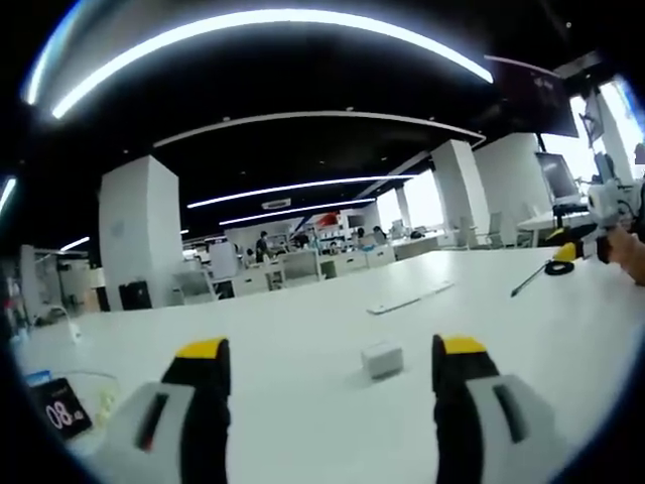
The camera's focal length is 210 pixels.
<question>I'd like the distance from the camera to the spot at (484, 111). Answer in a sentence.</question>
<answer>The spot at (484, 111) sits 2.57 m from the camera.</answer>
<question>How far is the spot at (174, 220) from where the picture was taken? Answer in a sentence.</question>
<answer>In this image, the depth of the spot at (174, 220) is roughly 2.71 m.</answer>
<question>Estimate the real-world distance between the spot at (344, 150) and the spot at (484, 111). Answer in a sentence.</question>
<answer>The spot at (484, 111) lies at a distance from the spot at (344, 150) of about 3.00 m.</answer>
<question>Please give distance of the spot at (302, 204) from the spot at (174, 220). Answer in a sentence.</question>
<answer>Measured in 3D, the distance from the spot at (302, 204) to the spot at (174, 220) is 2.97 m.</answer>
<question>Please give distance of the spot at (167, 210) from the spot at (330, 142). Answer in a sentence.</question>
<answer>From the spot at (167, 210) to the spot at (330, 142) it is 2.93 m.</answer>
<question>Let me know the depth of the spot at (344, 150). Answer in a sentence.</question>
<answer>The spot at (344, 150) sits 3.90 m from the camera.</answer>
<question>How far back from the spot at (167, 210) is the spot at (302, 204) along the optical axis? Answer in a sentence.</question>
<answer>From the viewpoint, the spot at (302, 204) is farther than the spot at (167, 210) by approximately 2.48 m.</answer>
